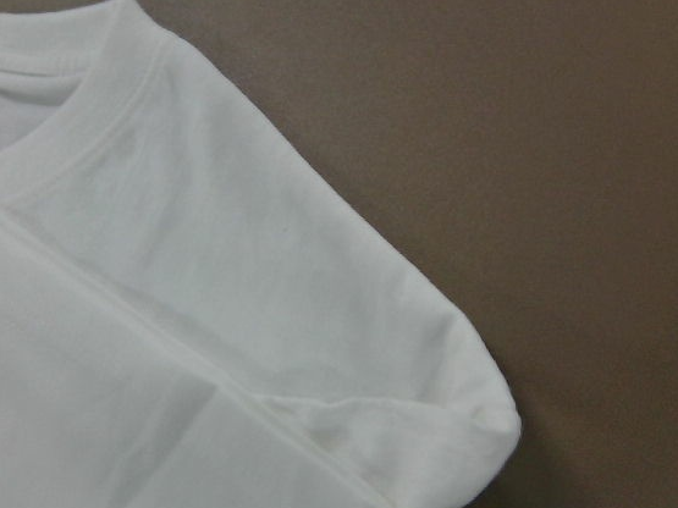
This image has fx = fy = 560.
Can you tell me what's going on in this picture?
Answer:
A folded white shirt, with its collar at the upper left, is lying on a plain brown surface.
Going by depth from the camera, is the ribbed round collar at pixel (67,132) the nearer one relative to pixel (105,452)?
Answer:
no
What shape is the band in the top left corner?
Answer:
It is curved, like part of a ring.
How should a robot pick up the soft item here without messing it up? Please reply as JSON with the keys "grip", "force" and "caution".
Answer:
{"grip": "slide under the folded layers and support them from below", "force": "gentle", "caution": "keep it level so the folds don't come undone"}
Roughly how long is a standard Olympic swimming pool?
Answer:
An Olympic swimming pool is 50 metres long.
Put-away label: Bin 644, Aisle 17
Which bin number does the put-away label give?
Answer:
The label gives bin 644.
